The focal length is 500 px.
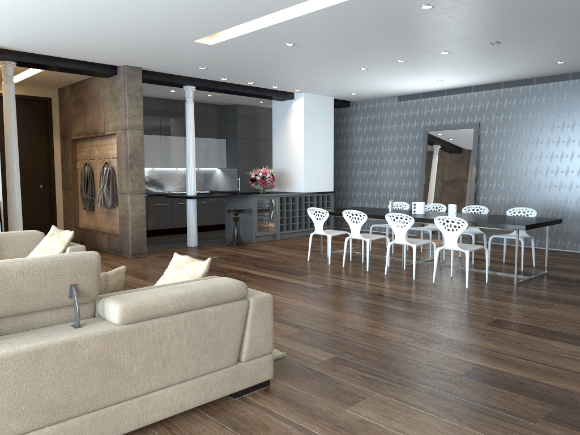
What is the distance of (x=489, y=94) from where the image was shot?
9.39 meters

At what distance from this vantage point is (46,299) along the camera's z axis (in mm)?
2374

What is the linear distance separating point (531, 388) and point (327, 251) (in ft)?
16.3

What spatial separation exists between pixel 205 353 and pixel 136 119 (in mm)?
5907

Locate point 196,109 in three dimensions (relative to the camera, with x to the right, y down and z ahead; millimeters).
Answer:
(-2186, -2517, 11715)

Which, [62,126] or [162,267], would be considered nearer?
[162,267]

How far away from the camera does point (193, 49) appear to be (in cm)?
675

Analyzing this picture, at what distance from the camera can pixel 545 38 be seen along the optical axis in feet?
20.5

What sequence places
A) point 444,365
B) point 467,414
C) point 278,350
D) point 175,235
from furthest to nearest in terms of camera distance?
point 175,235
point 278,350
point 444,365
point 467,414

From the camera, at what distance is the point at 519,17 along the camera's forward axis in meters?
5.41

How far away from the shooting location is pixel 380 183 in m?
11.3

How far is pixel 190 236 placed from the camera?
362 inches

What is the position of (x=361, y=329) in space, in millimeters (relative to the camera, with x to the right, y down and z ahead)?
(611, 959, 4286)

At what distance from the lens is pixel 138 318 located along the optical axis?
250cm

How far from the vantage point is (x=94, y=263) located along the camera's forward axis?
2491mm

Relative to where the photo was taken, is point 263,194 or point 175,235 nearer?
point 263,194

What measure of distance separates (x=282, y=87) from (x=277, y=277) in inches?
182

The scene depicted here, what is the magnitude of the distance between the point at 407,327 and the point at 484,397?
1384mm

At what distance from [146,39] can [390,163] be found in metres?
6.37

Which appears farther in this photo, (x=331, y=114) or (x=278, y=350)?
(x=331, y=114)

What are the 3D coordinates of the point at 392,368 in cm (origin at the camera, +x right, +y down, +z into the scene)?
(70, 103, 343)

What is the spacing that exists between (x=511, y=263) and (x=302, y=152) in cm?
474

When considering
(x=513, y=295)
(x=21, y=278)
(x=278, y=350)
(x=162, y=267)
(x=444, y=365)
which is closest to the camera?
(x=21, y=278)
